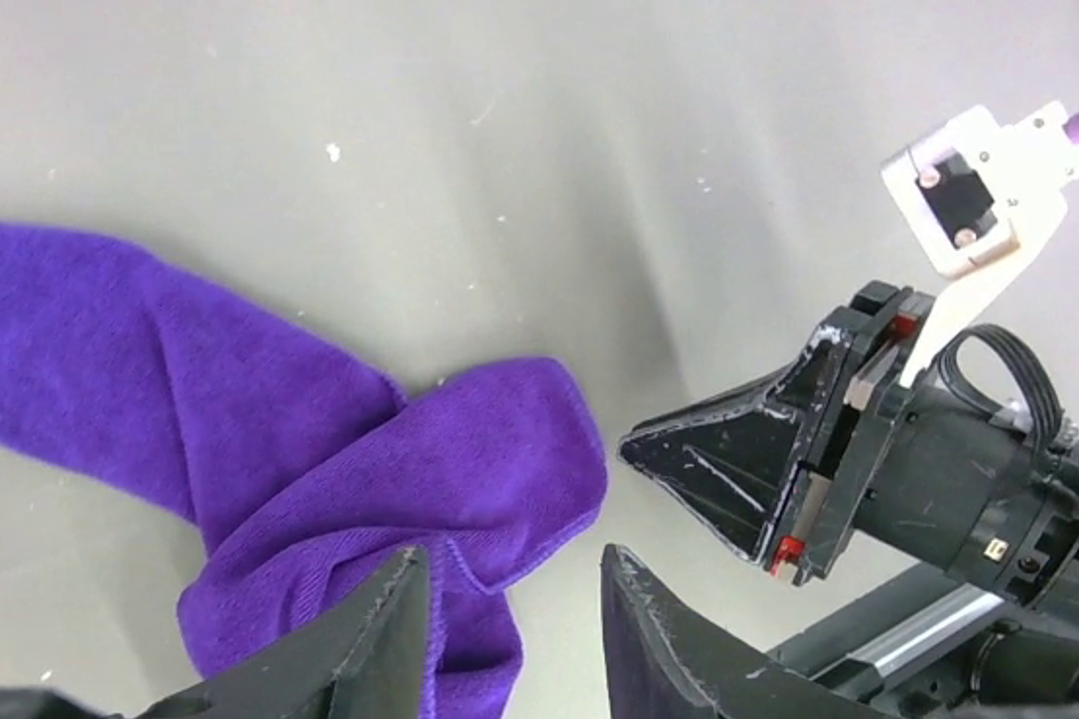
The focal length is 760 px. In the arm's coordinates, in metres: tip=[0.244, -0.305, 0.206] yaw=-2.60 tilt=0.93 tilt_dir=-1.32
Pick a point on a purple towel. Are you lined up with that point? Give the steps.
Purple towel: pixel (80, 350)
Going straight down, the gripper lands at: (378, 521)
Offset right in the picture ≈ -0.104 m
Offset up in the picture ≈ 0.062 m
Picture right, in the arm's axes = (cos(yaw), sin(yaw)) = (cos(-2.60), sin(-2.60)) = (-0.857, -0.516)
Picture up, in the arm's axes = (-sin(yaw), cos(yaw)) = (0.516, -0.857)
Move = offset right * picture right + offset up * picture up = -0.104 * (-0.857, -0.516) + 0.062 * (0.516, -0.857) = (0.121, 0.001) m
Goal = tip + move = (0.244, -0.305) + (0.121, 0.001) = (0.365, -0.304) m
Length of the move = sqrt(0.121^2 + 0.001^2) = 0.121 m
Lined up (within 0.02 m)? 0.121 >= 0.02, so no
